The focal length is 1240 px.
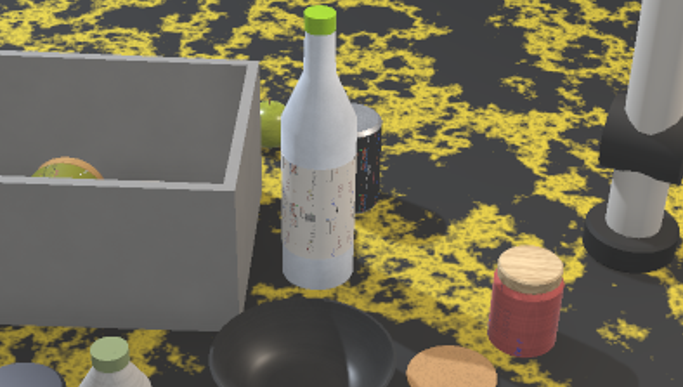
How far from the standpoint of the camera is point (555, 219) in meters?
1.431

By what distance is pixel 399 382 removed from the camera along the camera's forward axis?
1193 millimetres

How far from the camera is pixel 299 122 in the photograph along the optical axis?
3.979 ft

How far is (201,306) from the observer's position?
1.235 meters

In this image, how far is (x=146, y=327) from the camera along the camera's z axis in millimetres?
1252

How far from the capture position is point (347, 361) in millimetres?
1203

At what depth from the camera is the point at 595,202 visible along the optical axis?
146.3 cm
